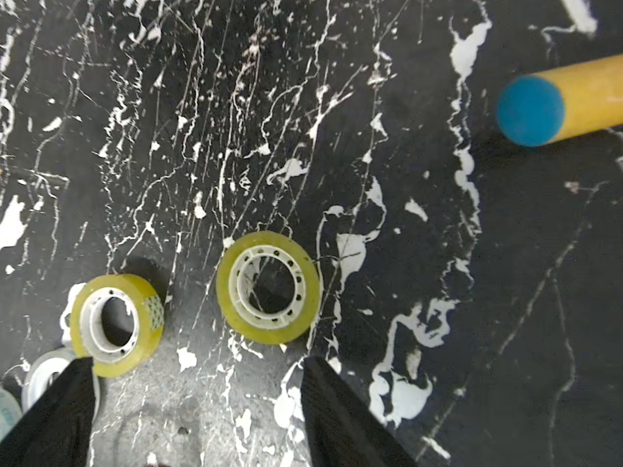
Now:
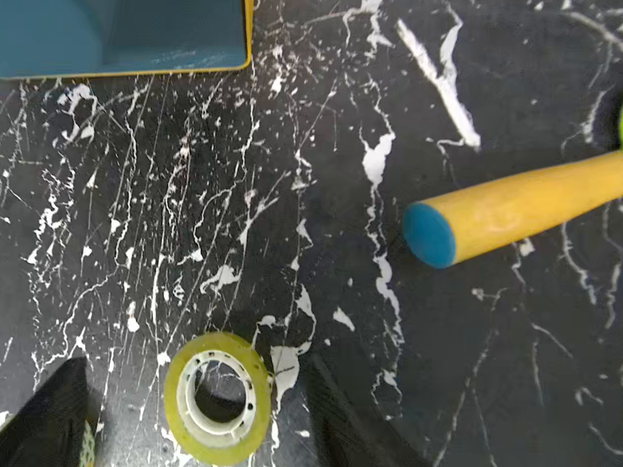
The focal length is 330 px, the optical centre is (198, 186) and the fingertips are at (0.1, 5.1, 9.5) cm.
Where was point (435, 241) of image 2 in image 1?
[537, 116]
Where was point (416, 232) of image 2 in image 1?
[514, 110]
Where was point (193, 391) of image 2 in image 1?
[244, 283]
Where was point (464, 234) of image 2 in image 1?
[576, 103]
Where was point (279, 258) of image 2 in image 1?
[350, 151]
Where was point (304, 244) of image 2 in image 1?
[378, 138]
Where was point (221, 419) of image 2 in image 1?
[267, 310]
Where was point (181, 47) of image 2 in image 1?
out of view
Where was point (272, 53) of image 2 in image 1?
out of view
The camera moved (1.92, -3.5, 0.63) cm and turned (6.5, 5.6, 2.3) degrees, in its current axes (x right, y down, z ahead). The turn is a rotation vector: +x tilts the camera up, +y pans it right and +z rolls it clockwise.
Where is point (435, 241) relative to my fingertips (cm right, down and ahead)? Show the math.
Same point in image 1: (537, 116)
Lens distortion: small
Corrected for the turn = (537, 116) rotated by (-6.5, -5.6, -2.3) degrees = (469, 147)
Shift in y = 147 - 241 = -94 px
Pixels from centre = 147 - 186 = -39 px
Depth = (focal length * move down - pixels from centre * move ahead) / shift = (330 * (-3.5) - (-39) * 0.63) / (-94) = (-1155 - (-24.57)) / (-94) = -1130.43 / (-94) = 12.0 cm
Right of the camera = (x - centre x) * depth / focal length = (435 - 198) * 12.0 / 330 = 8.6 cm
Down from the camera = (y - centre y) * depth / focal length = (241 - 186) * 12.0 / 330 = 2.0 cm
Offset = (right, down, depth) - fingertips = (8.6, 2.0, 12.0) - (0.1, 5.1, 9.5) = (8.5, -3.1, 2.5) cm
Between the fingers? no
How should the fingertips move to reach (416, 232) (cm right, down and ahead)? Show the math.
Same point in image 1: (514, 110)
Lens distortion: small, but non-square pixels can throw off triangulation
Depth: about 13.6 cm
Right of the camera: about 9.0 cm
Down from the camera: about 1.7 cm
Offset = (right, down, depth) - fingertips = (9.0, 1.7, 13.6) - (0.1, 5.1, 9.5) = (8.9, -3.4, 4.1) cm
Between the fingers? no
